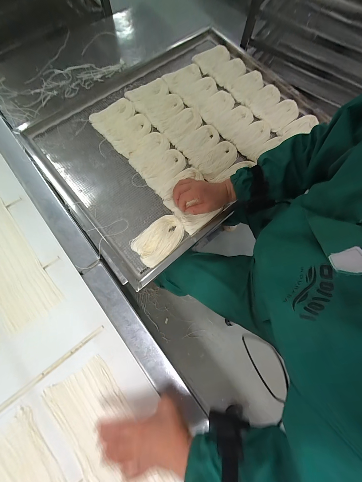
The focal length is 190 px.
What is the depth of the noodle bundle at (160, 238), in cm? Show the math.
Edges: (139, 258), (181, 223)
True size ~ 14.2 cm
Size in the image = sqrt((181 - 139)**2 + (258 - 223)**2) = 55 px
Distance from the camera = focal length * true size / size in the image = 190 * 14.2 / 55 = 49.1 cm
